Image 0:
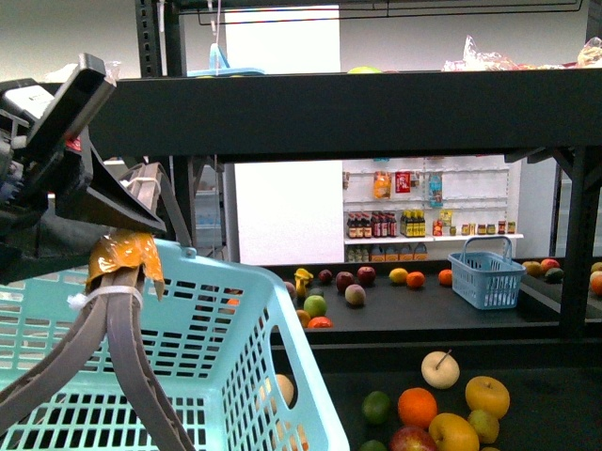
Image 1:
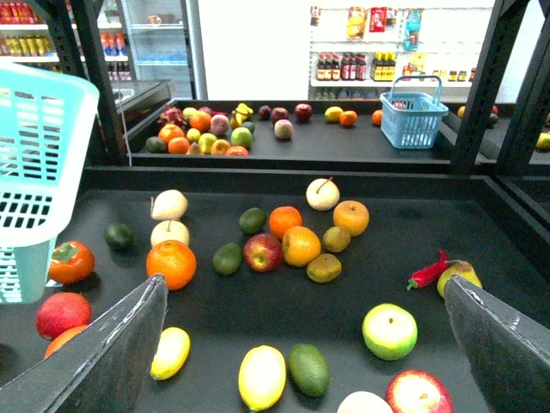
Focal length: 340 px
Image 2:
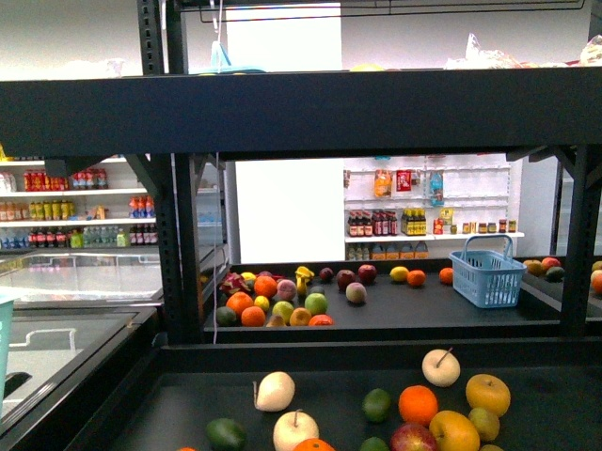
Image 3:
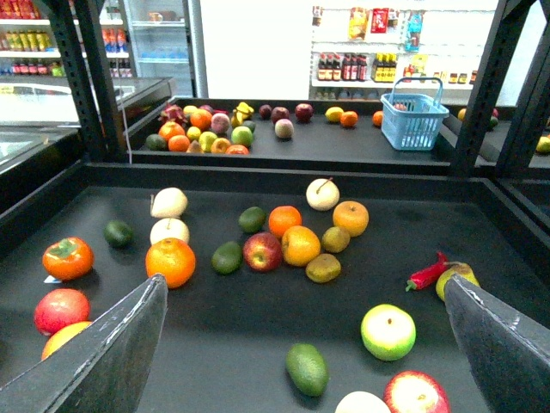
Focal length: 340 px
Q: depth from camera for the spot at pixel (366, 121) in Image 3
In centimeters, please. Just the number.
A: 172.4
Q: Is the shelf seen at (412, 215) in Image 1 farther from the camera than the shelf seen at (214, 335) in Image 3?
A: Yes
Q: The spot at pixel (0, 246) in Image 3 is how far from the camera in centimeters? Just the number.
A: 74.2
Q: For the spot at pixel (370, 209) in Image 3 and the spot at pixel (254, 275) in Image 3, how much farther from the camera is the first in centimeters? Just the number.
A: 24.2
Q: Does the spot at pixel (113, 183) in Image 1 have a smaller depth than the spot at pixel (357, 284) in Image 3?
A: No
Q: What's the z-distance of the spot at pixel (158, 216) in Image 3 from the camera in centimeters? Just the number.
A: 87.7
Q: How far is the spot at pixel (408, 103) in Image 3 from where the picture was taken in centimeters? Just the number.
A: 157.6
